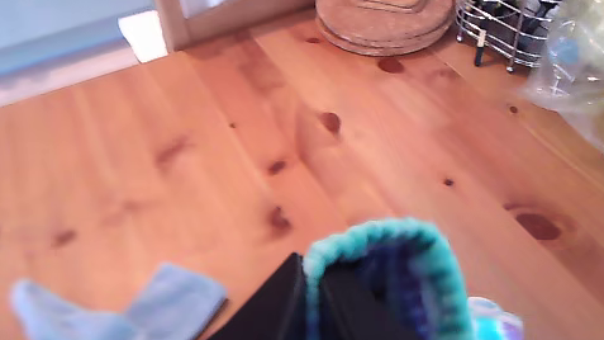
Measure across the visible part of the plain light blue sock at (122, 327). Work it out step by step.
Actual size ≈ 14.0 cm
Edges: (28, 338), (211, 318)
Size in pixels = sqrt((211 - 28)^2 + (338 - 318)^2) = 184 px
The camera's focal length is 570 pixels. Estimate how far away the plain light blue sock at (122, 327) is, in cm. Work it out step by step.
Distance = focal length * actual size / size in pixels = 570 * 14.0 / 184 = 43.4 cm
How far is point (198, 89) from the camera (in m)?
0.711
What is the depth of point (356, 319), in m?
0.098
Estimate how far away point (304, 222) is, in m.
0.548
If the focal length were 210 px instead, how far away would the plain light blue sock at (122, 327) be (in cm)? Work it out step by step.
Distance = focal length * actual size / size in pixels = 210 * 14.0 / 184 = 16.0 cm
